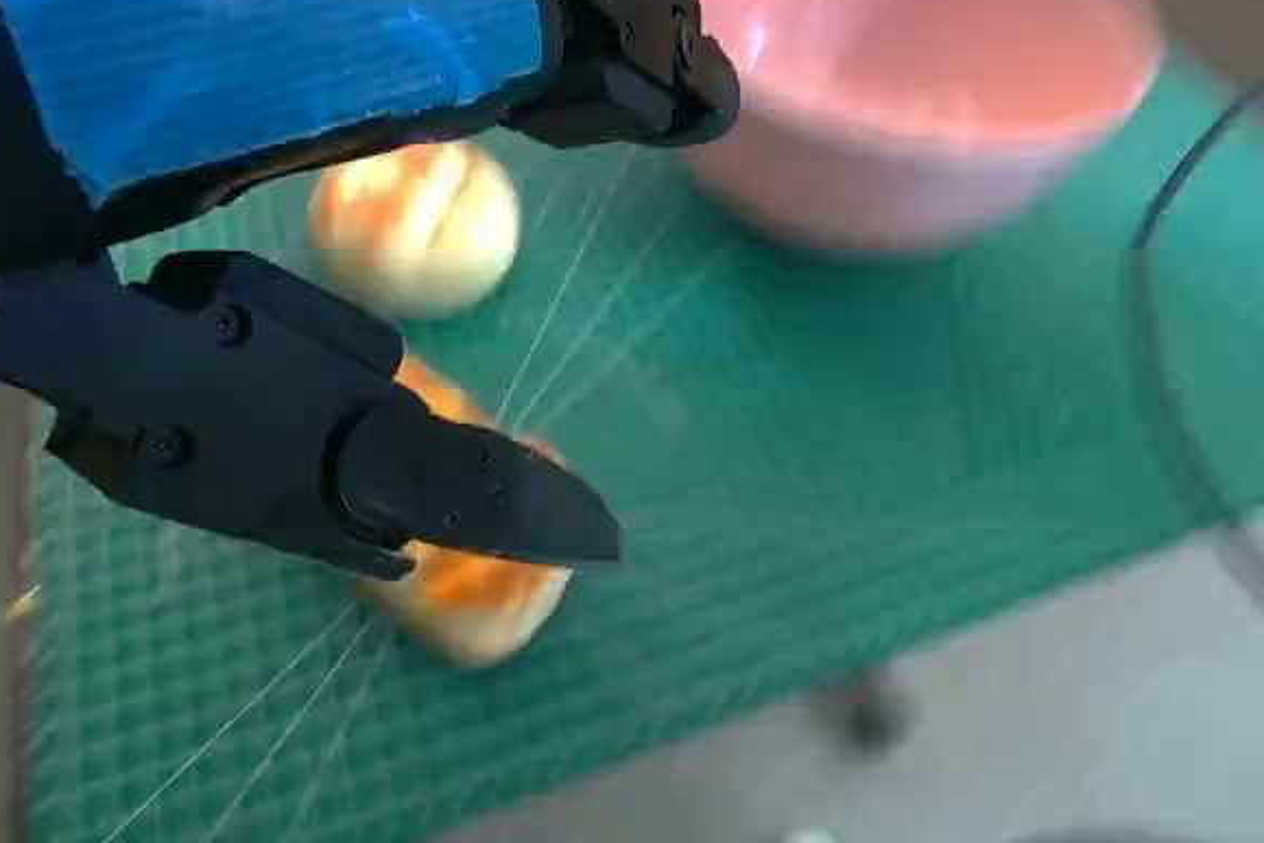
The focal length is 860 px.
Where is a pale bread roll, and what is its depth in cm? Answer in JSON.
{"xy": [418, 226], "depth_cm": 30.2}
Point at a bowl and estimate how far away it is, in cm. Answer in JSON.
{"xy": [937, 46], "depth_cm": 39.7}
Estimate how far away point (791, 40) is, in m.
0.417
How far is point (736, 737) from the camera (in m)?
0.245
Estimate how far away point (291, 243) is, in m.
0.347
